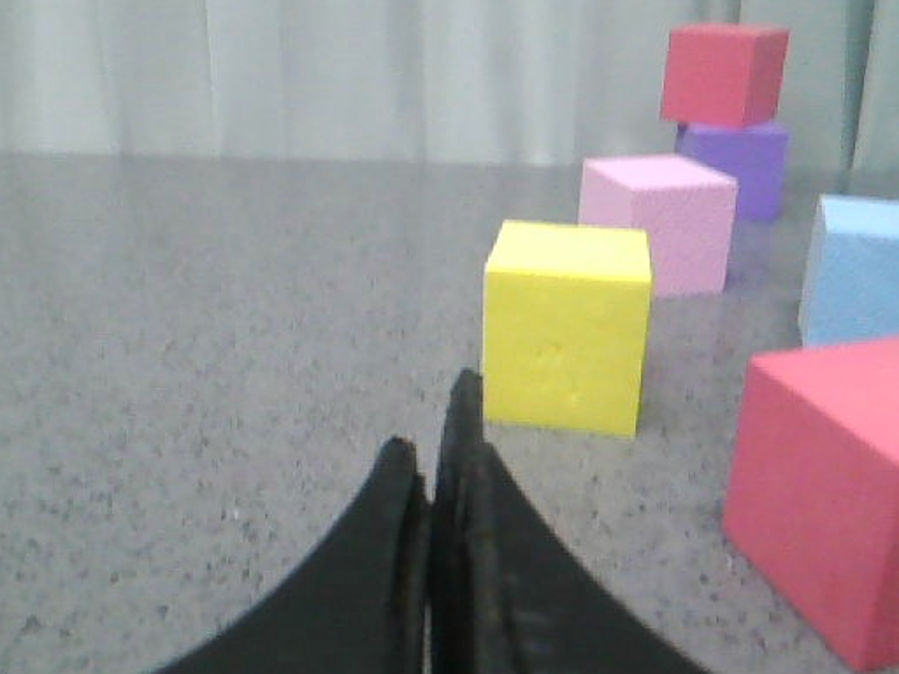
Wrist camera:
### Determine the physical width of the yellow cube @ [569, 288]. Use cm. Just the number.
5.9

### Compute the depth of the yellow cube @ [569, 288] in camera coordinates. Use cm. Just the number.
31.0

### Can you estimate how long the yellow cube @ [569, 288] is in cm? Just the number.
8.4

